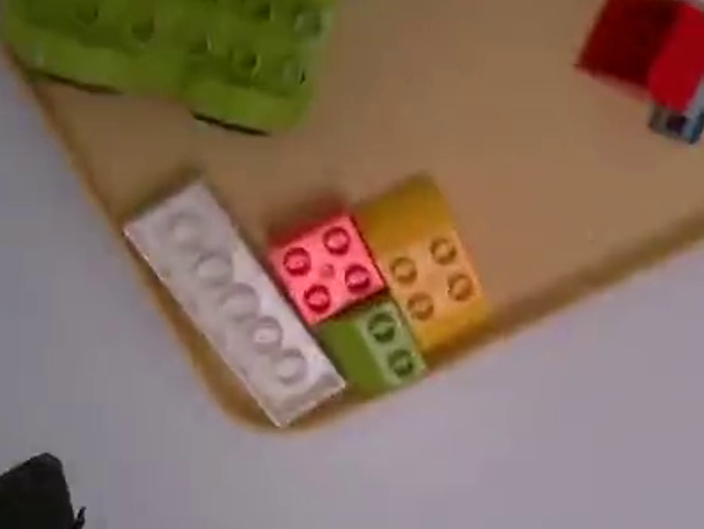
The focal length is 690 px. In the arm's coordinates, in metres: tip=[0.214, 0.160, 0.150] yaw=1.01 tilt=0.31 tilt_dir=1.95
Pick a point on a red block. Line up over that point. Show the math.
Red block: pixel (326, 268)
Going straight down, the gripper lands at: (326, 245)
Offset right in the image ≈ -0.001 m
Offset up in the image ≈ -0.009 m
Image right, in the arm's axes = (cos(yaw), sin(yaw)) = (cos(1.01), sin(1.01)) = (0.532, 0.847)
Image up, in the arm's axes = (-sin(yaw), cos(yaw)) = (-0.847, 0.532)
Move = offset right × image right + offset up × image up = -0.001 × (0.532, 0.847) + (-0.009) × (-0.847, 0.532) = (0.007, -0.006) m
Target = tip + move = (0.214, 0.160) + (0.007, -0.006) = (0.221, 0.154) m
Length of the move = √(0.007² + (-0.006)²) = 0.009 m
Lined up to begin with (within 0.02 m)? 0.009 < 0.02, so yes
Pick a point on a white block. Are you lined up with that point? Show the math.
White block: pixel (188, 241)
Going straight down, the gripper lands at: (326, 245)
Offset right in the image ≈ -0.050 m
Offset up in the image ≈ 0.002 m
Image right, in the arm's axes = (cos(yaw), sin(yaw)) = (cos(1.01), sin(1.01)) = (0.532, 0.847)
Image up, in the arm's axes = (-sin(yaw), cos(yaw)) = (-0.847, 0.532)
Move = offset right × image right + offset up × image up = -0.050 × (0.532, 0.847) + 0.002 × (-0.847, 0.532) = (-0.028, -0.041) m
Target = tip + move = (0.214, 0.160) + (-0.028, -0.041) = (0.186, 0.119) m
Length of the move = √((-0.028)² + (-0.041)²) = 0.050 m
Lined up (within 0.02 m)? 0.050 ≥ 0.02, so no
